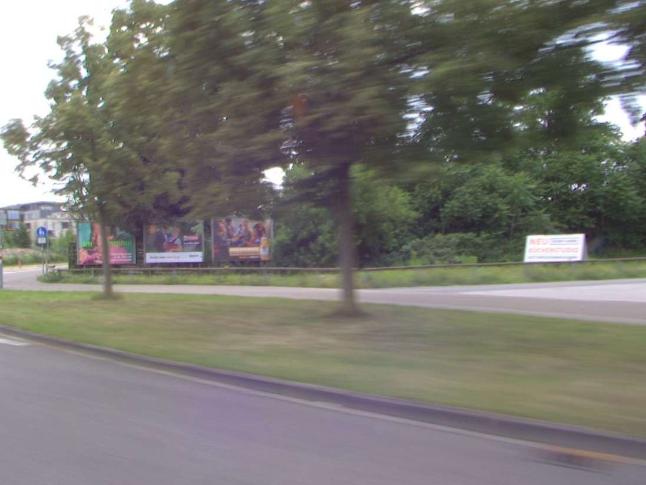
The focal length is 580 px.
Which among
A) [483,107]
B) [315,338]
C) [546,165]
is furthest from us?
[546,165]

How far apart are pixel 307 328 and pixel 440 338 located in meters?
2.71

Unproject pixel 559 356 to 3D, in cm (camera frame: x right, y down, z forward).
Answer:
(351, 164, 897)

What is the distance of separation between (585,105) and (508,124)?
1.57 metres

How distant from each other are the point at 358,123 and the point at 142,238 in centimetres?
3195

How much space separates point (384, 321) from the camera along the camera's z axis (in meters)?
12.8

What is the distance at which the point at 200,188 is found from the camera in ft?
47.9

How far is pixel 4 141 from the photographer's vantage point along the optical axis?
724 inches

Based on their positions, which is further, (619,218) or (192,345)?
(619,218)

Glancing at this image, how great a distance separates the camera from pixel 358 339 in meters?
10.7

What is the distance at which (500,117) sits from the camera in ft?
41.9

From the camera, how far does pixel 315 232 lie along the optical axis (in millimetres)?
33453

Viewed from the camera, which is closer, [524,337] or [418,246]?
[524,337]

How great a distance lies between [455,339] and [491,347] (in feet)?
3.12

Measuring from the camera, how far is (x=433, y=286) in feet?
74.6

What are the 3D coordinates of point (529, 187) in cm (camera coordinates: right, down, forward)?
(1267, -330, 3683)

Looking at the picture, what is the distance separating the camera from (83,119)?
15960 mm

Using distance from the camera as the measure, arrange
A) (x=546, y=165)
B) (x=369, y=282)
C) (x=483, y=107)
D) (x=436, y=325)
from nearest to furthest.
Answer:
1. (x=483, y=107)
2. (x=436, y=325)
3. (x=369, y=282)
4. (x=546, y=165)

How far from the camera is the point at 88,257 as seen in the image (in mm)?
35328

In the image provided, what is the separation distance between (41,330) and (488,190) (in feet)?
114

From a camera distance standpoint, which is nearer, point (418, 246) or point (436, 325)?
point (436, 325)

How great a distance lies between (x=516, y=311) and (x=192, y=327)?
8041 millimetres

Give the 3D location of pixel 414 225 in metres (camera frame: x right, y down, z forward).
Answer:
(5.75, -1.02, 37.39)
